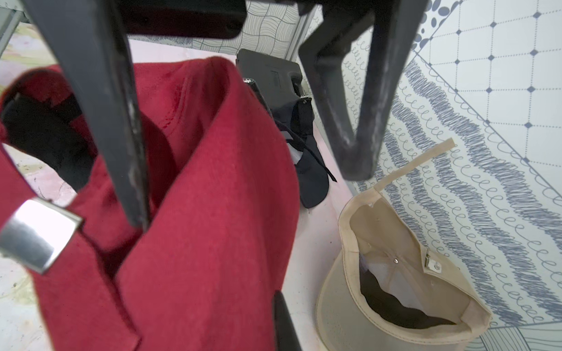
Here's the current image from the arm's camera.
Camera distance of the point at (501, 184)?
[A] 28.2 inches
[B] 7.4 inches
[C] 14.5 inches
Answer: [C] 14.5 inches
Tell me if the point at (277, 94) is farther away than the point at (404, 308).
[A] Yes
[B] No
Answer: [A] Yes
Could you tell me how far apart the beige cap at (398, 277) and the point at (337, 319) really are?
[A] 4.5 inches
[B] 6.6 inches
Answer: [B] 6.6 inches
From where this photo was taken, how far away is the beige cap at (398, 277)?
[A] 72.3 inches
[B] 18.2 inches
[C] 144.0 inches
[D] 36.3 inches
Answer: [B] 18.2 inches
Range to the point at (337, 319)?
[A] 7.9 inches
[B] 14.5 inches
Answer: [B] 14.5 inches
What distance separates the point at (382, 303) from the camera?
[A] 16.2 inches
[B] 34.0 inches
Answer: [A] 16.2 inches
